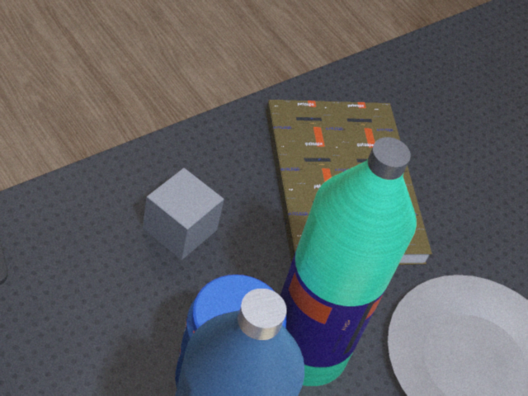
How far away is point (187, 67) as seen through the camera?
224.5 cm

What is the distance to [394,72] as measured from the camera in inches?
48.80

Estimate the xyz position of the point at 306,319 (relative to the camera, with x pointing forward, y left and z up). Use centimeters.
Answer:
(84.6, -3.9, -11.0)

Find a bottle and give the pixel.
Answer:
[347, 258]

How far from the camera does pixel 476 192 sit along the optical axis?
1132 millimetres

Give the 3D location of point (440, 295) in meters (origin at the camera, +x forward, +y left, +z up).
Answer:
(1.013, -0.192, -0.106)

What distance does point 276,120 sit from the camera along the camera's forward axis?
3.668 ft

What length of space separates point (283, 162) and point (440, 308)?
9.55 inches

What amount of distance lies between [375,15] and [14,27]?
0.937 meters

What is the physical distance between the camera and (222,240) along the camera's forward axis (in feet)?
3.354

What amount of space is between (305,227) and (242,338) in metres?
0.200

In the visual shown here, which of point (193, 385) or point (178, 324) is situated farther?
point (178, 324)

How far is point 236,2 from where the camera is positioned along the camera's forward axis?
2421 millimetres

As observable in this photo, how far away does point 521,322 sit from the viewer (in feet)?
3.320

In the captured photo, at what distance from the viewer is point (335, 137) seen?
111.8 centimetres

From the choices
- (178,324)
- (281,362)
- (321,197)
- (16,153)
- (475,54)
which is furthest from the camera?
(16,153)

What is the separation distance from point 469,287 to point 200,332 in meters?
0.447

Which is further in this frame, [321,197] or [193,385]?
[321,197]
